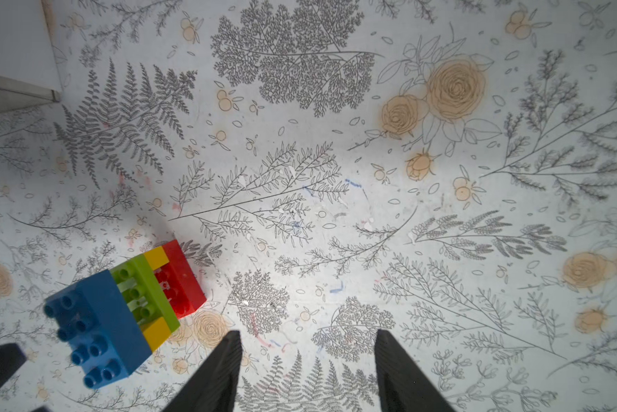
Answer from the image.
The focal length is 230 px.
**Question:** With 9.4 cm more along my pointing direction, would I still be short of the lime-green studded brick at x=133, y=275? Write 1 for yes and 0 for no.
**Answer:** 0

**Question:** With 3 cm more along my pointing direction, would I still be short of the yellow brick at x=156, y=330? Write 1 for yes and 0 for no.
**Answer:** 1

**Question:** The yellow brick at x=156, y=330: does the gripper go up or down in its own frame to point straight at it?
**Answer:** down

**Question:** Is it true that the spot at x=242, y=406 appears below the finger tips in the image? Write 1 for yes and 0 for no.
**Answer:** 1

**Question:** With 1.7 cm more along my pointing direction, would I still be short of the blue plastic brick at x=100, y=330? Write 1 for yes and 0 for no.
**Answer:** 1

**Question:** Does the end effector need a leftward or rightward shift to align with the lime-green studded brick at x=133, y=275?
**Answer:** left

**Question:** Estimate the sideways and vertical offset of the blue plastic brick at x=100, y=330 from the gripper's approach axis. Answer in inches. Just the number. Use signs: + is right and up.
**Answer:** -5.0, -1.5

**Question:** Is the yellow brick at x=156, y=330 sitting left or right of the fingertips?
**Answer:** left

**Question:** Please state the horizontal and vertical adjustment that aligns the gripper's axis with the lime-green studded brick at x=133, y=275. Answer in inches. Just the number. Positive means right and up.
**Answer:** -5.1, -1.2

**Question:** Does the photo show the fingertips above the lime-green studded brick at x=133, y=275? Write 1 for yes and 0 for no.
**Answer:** 0

